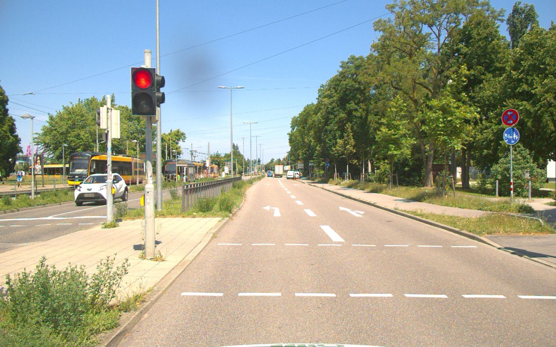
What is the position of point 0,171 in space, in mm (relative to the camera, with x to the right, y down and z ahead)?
(-12987, 53, 21495)

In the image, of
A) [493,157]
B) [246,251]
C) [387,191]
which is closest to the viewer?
[246,251]

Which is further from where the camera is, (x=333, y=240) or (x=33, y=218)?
(x=33, y=218)

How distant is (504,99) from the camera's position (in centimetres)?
3304

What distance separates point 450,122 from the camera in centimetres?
2164

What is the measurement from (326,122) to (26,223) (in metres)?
51.6

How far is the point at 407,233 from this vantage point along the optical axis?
11635mm

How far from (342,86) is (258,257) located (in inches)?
2073

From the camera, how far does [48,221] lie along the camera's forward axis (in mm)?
15686

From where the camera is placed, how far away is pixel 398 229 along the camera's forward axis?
1255 cm

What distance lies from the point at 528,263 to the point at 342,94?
173ft

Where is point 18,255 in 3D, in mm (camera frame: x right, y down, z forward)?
(-4528, 1395, 8034)

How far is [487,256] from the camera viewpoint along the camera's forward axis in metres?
8.69

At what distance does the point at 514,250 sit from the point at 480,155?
24720 millimetres

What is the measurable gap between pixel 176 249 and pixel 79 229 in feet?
17.5

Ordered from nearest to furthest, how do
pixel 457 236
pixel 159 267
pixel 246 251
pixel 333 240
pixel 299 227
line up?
1. pixel 159 267
2. pixel 246 251
3. pixel 333 240
4. pixel 457 236
5. pixel 299 227

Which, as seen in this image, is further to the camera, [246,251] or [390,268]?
[246,251]

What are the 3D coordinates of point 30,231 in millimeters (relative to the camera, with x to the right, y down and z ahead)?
(-6890, 1594, 12800)

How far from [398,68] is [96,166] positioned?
31081 millimetres

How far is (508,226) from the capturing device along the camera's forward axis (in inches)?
441

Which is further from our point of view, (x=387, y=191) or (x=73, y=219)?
(x=387, y=191)

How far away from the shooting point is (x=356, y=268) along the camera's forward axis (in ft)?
24.4

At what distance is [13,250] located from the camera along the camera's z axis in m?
8.54
